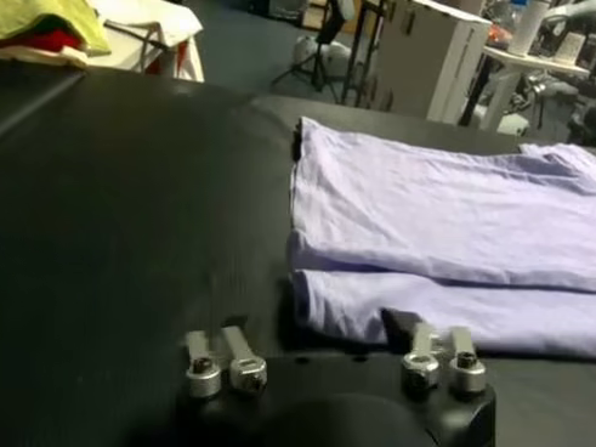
Of point 413,225 and point 149,349, the more remote from the camera is point 413,225.
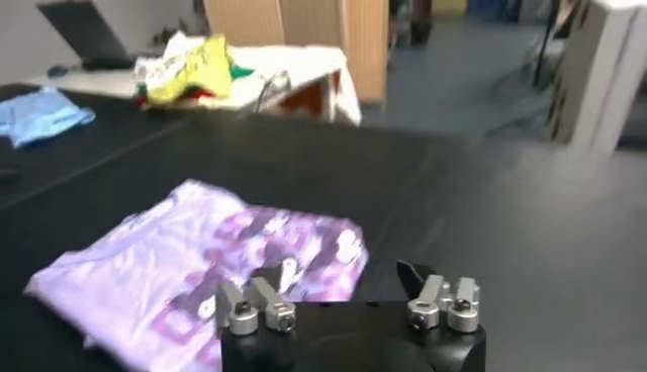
Of point 430,59 and point 537,280, the more remote from the camera is point 430,59.
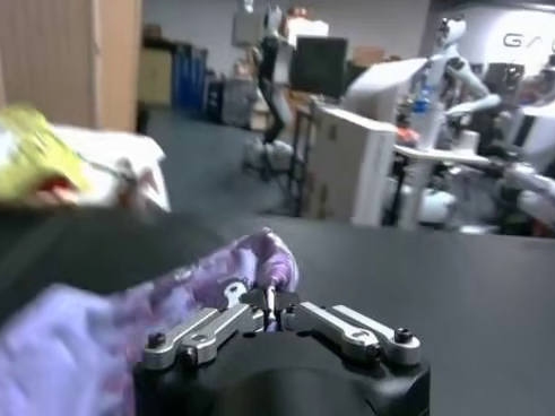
Of point 283,110 and point 401,94, the more remote from the camera is point 283,110.
